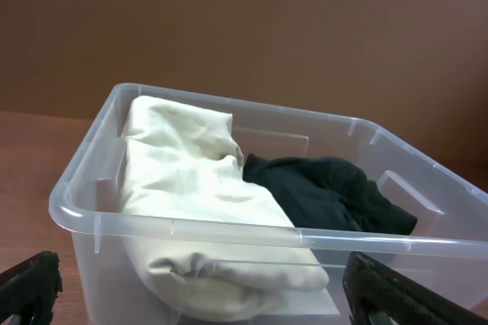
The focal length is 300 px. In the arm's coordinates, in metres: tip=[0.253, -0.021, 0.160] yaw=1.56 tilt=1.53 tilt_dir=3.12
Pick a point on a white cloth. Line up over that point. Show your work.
White cloth: at (195, 179)
Going straight down, the gripper lands: below the picture
Offset right in the picture ≈ 0.010 m
Offset up in the picture ≈ 0.212 m
Picture right, in the arm's axes = (cos(yaw), sin(yaw)) = (cos(1.56), sin(1.56)) = (0.011, 1.000)
Picture up, in the arm's axes = (-sin(yaw), cos(yaw)) = (-1.000, 0.011)
Move = offset right · picture right + offset up · picture up = 0.010 · (0.011, 1.000) + 0.212 · (-1.000, 0.011) = (-0.212, 0.012) m
Goal = tip + move = (0.253, -0.021) + (-0.212, 0.012) = (0.041, -0.009) m
Distance to move = √((-0.212)² + 0.012²) = 0.212 m
Lined up already (within 0.02 m)? 0.212 ≥ 0.02, so no
